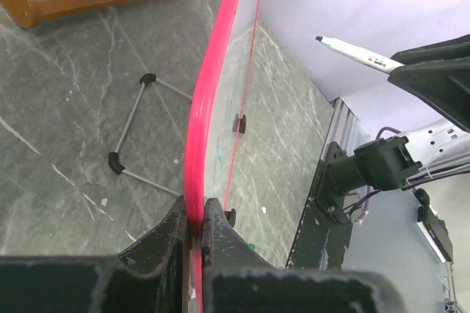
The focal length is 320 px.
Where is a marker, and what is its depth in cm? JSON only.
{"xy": [357, 53], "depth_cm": 22.8}
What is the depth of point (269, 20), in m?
0.780
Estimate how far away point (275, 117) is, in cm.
60.2
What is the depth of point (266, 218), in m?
0.479
